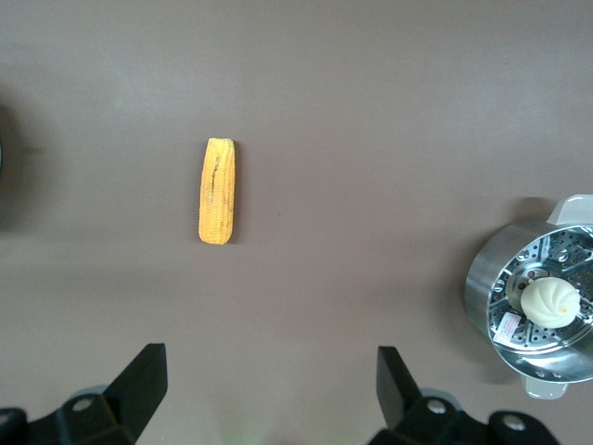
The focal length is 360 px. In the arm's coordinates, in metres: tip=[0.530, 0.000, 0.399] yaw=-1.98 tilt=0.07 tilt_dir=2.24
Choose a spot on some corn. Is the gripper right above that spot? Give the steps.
Corn: at (217, 189)
Where the gripper would land: (298, 215)
Offset right in the image ~ -0.113 m
Offset up in the image ~ 0.046 m
Image right, in the arm's axes = (cos(yaw), sin(yaw)) = (cos(-1.98), sin(-1.98)) = (-0.398, -0.917)
Image up, in the arm's axes = (-sin(yaw), cos(yaw)) = (0.917, -0.398)
Move = offset right * image right + offset up * image up = -0.113 * (-0.398, -0.917) + 0.046 * (0.917, -0.398) = (0.087, 0.085) m
New position = tip + move = (0.530, 0.000) + (0.087, 0.085) = (0.617, 0.085) m
Distance to move = sqrt(0.087**2 + 0.085**2) = 0.122 m
Lined up (within 0.02 m)? 0.122 >= 0.02, so no
